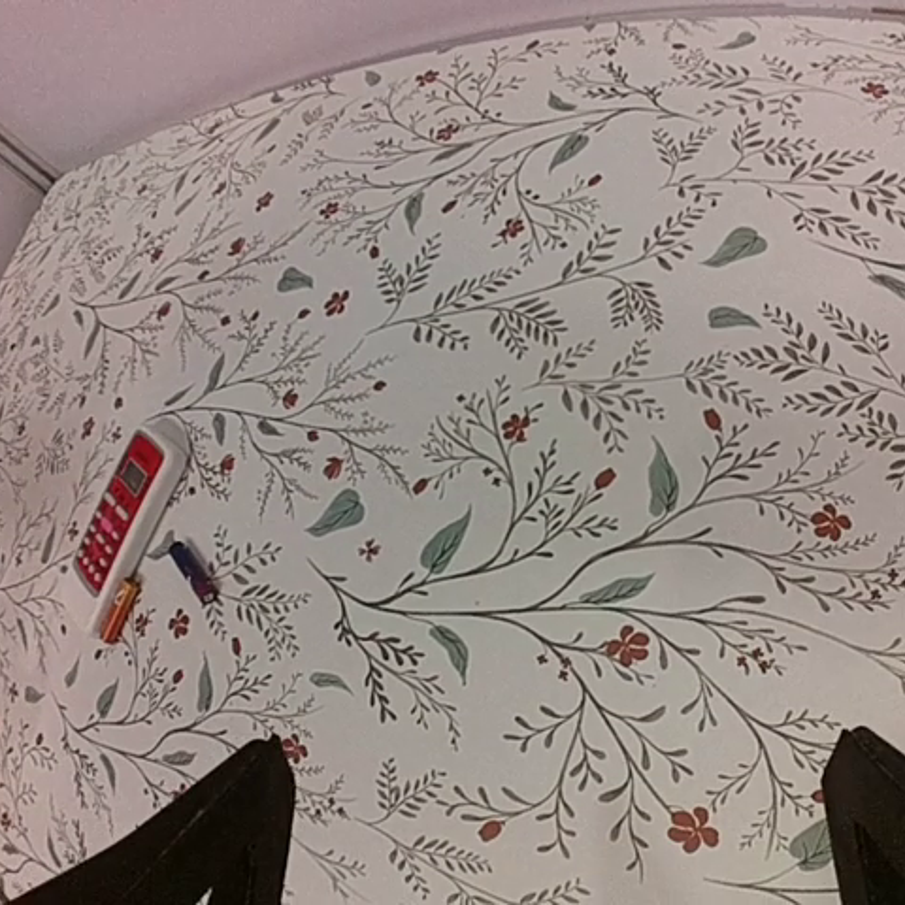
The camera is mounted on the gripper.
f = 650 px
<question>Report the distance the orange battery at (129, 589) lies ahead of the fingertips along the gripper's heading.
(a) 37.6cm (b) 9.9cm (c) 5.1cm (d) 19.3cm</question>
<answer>d</answer>
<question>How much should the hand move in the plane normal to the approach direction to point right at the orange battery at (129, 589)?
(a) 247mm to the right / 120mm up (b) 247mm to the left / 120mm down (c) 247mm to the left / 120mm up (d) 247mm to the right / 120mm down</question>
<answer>b</answer>
